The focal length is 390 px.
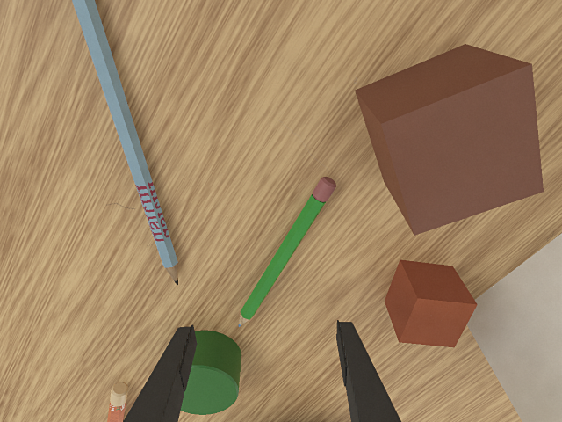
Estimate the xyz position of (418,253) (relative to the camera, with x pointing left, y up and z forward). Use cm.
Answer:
(-6.8, -2.1, 19.5)

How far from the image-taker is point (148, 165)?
0.553 ft

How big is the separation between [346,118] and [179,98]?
67 millimetres

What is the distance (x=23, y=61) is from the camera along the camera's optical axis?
147 millimetres

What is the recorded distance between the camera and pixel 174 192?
17.5 centimetres

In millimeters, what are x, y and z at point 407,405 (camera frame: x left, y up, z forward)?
(-83, -128, 256)

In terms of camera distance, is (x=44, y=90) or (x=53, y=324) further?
(x=53, y=324)

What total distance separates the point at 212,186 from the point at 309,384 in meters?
0.146

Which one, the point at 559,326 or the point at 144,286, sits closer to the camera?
the point at 559,326

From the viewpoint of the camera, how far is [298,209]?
18.1cm

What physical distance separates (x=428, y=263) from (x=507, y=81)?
10.8 cm

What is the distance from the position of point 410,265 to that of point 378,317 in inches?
1.60

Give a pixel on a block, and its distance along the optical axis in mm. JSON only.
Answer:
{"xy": [455, 135], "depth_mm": 119}

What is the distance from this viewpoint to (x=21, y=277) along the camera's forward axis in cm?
19.8

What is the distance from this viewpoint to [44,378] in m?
0.237

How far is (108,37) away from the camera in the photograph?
0.143 metres

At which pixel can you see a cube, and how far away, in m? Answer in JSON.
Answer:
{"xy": [428, 304], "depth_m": 0.174}

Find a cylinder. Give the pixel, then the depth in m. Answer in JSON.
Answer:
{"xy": [212, 374], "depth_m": 0.200}

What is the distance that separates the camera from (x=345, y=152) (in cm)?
16.7

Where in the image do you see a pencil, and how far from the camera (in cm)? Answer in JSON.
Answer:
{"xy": [288, 247], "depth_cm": 18.3}

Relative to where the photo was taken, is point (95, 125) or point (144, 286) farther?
point (144, 286)
